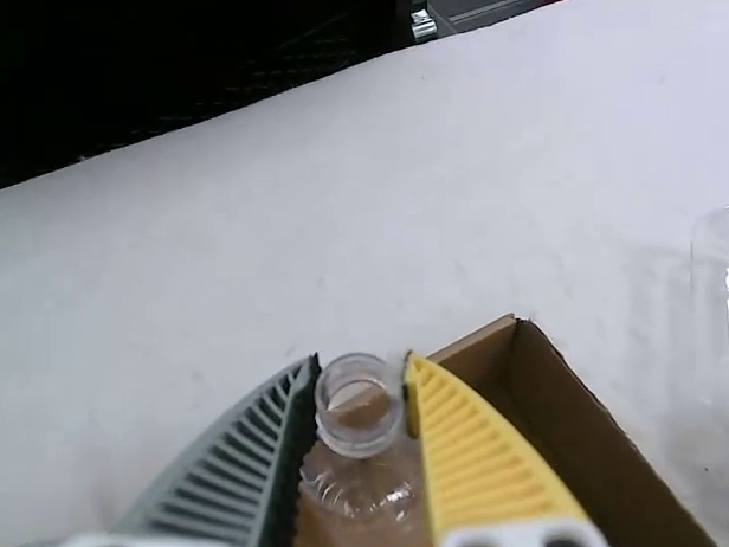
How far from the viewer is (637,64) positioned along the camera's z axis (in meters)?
0.356

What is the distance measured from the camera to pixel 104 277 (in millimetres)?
283

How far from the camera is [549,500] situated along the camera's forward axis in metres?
0.084

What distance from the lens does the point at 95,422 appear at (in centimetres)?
23.8

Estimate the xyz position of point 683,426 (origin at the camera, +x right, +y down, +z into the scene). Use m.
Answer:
(0.133, 0.064, 0.223)

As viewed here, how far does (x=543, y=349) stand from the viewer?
0.193m

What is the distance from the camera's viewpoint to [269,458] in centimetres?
9.3

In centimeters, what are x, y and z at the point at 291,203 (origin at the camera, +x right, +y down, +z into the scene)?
(-4.2, -4.0, 30.5)

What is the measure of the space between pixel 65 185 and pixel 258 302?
0.152m

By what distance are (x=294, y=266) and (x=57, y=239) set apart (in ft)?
0.444

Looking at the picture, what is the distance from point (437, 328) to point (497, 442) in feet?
0.518

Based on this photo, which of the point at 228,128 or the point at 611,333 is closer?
the point at 611,333

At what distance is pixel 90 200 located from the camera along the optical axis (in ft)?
1.028

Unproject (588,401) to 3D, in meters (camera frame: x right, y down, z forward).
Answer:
(0.076, 0.044, 0.181)

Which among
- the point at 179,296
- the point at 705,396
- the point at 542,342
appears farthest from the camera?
the point at 179,296

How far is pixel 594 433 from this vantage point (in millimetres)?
185

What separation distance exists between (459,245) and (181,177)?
0.170 m

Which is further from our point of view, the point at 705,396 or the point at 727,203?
the point at 727,203

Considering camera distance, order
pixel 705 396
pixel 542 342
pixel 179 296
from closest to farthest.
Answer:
1. pixel 542 342
2. pixel 705 396
3. pixel 179 296

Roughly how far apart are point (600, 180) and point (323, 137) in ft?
0.540

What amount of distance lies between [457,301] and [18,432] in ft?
0.685

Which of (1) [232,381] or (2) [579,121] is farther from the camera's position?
(2) [579,121]

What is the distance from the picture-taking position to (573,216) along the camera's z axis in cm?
28.9
